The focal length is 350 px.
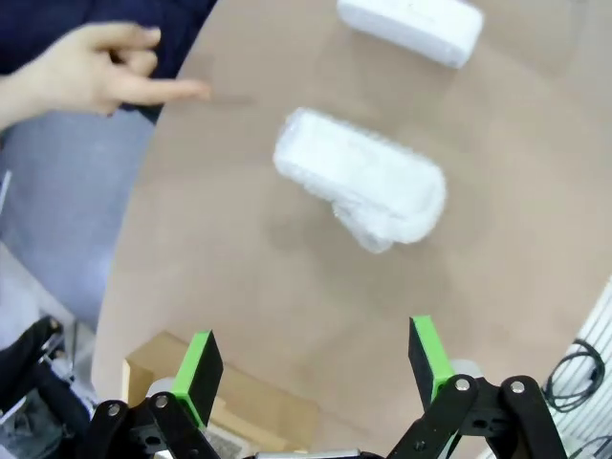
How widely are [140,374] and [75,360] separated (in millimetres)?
1965

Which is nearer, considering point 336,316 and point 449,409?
point 449,409

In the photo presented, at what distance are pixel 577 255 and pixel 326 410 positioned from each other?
370mm

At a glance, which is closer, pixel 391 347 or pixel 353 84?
pixel 353 84

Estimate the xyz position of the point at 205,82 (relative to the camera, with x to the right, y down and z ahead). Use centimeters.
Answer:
(-12.5, -18.3, 37.7)

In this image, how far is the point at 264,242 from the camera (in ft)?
1.291

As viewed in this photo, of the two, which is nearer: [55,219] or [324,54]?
[324,54]

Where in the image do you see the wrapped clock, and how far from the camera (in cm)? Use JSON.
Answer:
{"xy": [362, 182], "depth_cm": 28.2}

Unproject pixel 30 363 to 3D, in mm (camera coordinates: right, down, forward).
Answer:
(-1609, 740, 1433)

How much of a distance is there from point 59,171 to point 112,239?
0.555m

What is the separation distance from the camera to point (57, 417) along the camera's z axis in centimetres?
132.5

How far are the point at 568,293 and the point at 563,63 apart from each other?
273 millimetres

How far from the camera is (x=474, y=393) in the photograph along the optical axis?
0.291 feet

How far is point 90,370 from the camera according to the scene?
5.653 feet

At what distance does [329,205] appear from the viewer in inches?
14.67

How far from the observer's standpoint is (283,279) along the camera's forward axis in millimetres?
397

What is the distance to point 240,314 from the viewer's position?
0.415 meters

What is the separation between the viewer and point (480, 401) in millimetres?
88
